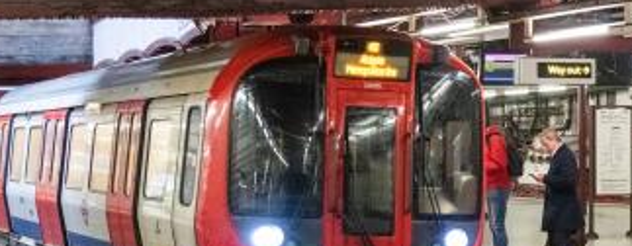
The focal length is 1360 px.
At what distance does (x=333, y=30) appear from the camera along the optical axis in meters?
9.69

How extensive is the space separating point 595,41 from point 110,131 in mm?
6981

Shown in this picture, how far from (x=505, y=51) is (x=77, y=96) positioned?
734cm

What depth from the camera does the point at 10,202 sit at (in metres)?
16.7

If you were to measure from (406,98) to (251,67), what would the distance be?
114 cm

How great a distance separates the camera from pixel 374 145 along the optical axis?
969 cm

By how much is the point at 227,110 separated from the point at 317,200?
0.88 meters

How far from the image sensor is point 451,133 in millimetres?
9962

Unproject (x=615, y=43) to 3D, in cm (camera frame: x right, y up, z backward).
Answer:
(370, 98, -1661)

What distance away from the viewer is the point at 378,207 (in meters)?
9.68

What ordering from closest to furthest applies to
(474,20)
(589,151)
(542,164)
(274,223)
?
1. (274,223)
2. (474,20)
3. (589,151)
4. (542,164)

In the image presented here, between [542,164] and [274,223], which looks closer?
[274,223]

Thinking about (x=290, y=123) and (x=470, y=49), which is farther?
(x=470, y=49)

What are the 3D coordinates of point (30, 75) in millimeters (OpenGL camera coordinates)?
(-7625, 1293, -37372)

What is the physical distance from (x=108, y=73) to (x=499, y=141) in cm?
373

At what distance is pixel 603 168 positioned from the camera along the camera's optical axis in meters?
17.2

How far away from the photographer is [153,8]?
16491mm

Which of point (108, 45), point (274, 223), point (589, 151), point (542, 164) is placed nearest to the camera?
point (274, 223)

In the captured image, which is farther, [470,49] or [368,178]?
[470,49]

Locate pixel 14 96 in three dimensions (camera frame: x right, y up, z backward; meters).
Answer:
(-3.78, 0.34, -17.59)

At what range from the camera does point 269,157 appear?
375 inches

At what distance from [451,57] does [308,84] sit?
1144 millimetres

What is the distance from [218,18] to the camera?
18221 mm
